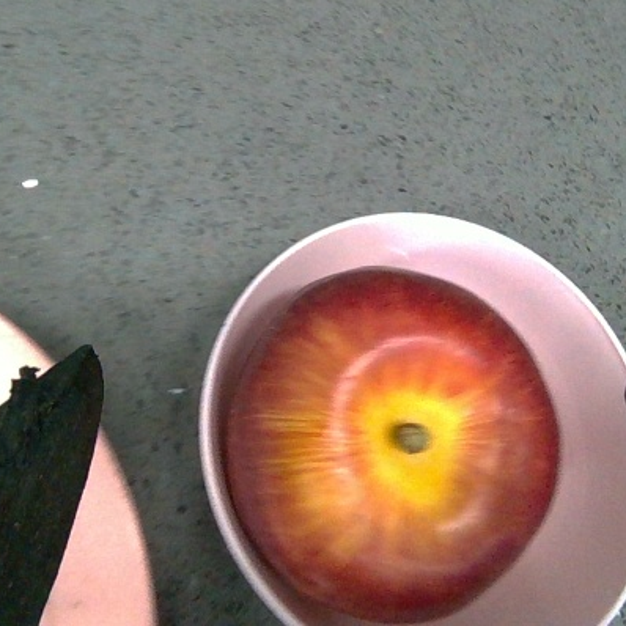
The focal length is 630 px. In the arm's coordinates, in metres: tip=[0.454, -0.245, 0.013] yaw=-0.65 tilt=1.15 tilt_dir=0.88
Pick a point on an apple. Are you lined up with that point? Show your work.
Apple: pixel (390, 444)
Spot straight below the gripper: (335, 437)
Gap right in the image ≈ 0.012 m
Gap up in the image ≈ -0.001 m
Image right, in the arm's axes = (cos(yaw), sin(yaw)) = (cos(-0.65), sin(-0.65)) = (0.796, -0.605)
Image up, in the arm's axes = (-sin(yaw), cos(yaw)) = (0.605, 0.796)
Move = gap right · image right + gap up · image up = 0.012 · (0.796, -0.605) + (-0.001) · (0.605, 0.796) = (0.009, -0.008) m
New position = tip + move = (0.454, -0.245) + (0.009, -0.008) = (0.463, -0.253) m
Distance to move = √(0.009² + (-0.008)²) = 0.012 m
Lined up (within 0.02 m)? 0.012 < 0.02, so yes
